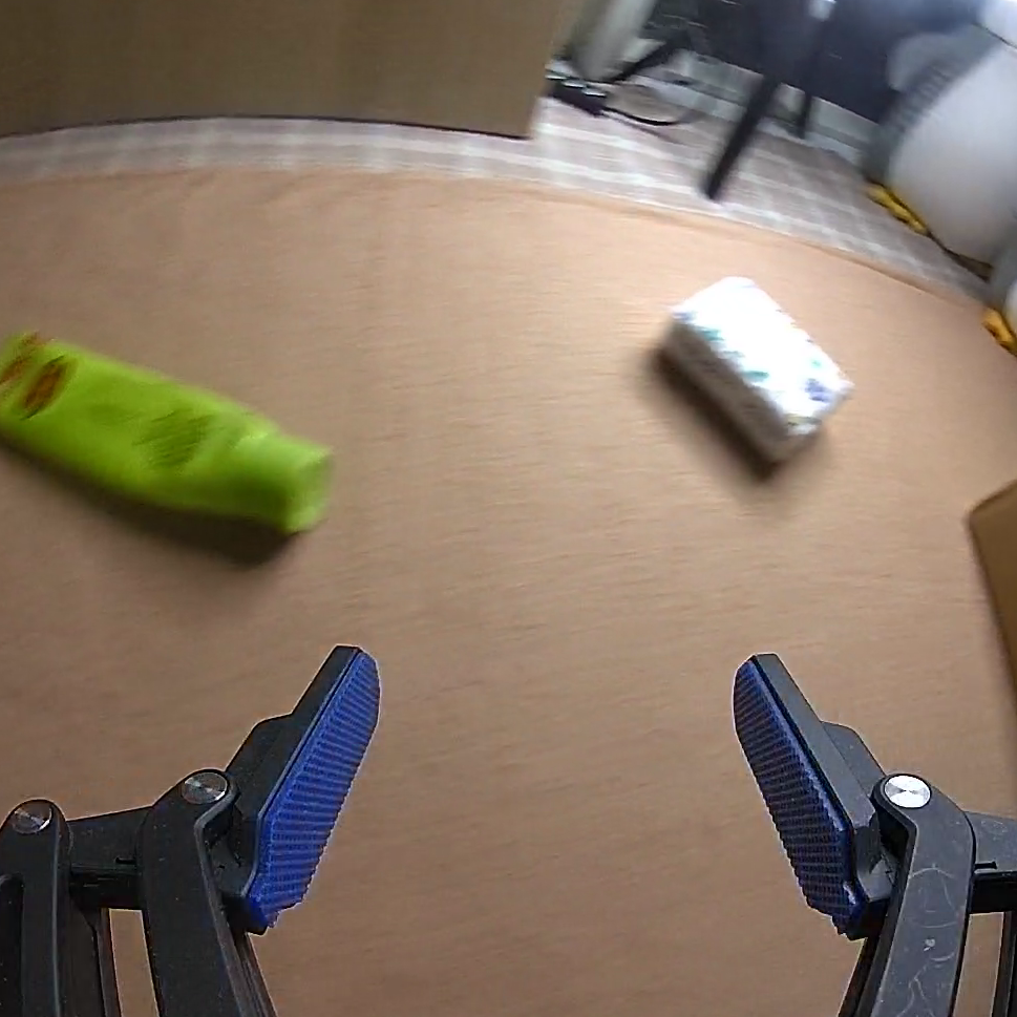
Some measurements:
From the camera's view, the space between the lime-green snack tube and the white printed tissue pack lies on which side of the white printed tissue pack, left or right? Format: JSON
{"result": "left"}
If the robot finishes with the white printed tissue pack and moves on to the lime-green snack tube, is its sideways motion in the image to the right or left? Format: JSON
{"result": "left"}
